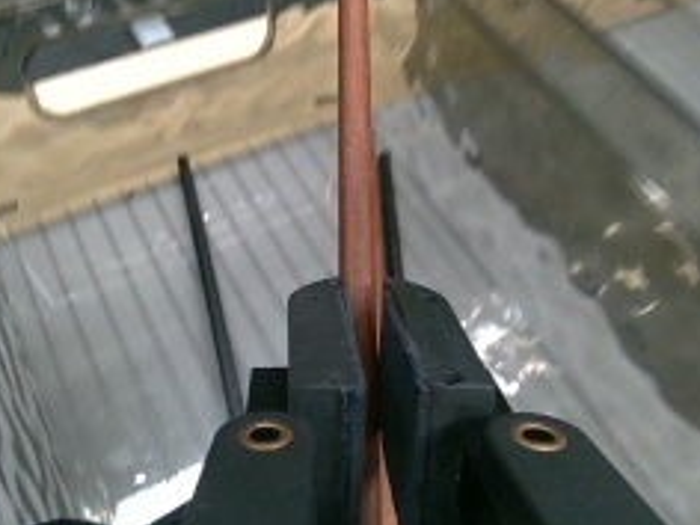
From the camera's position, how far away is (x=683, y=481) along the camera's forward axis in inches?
7.03

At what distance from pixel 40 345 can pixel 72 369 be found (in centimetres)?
1.4

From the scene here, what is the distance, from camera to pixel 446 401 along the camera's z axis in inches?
3.02

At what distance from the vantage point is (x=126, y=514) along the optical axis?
171 millimetres

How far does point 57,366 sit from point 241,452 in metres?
0.15

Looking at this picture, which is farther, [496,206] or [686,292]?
[496,206]

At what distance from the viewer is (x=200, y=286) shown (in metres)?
0.21

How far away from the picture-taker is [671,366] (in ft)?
0.55

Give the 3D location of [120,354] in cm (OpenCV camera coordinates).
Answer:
(-7.2, 2.9, 19.7)

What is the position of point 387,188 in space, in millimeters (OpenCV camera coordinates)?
(13, -27, 239)

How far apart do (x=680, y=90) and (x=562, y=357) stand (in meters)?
0.15

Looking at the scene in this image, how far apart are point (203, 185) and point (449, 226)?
0.09 m

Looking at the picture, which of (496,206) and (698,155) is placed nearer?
(698,155)

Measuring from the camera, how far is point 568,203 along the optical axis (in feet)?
0.59

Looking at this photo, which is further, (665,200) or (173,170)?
(173,170)

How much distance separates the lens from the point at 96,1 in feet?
0.60

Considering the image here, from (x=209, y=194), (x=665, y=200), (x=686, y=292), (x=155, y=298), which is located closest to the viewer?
(x=686, y=292)

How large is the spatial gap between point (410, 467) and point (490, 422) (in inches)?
0.48

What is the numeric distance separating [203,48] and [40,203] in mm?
79

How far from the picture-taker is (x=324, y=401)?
0.08m

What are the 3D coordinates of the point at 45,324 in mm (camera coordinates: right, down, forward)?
(-98, 20, 200)

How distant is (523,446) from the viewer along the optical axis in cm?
6.9

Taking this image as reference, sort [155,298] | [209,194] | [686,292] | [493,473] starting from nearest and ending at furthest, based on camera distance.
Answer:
[493,473] < [686,292] < [155,298] < [209,194]
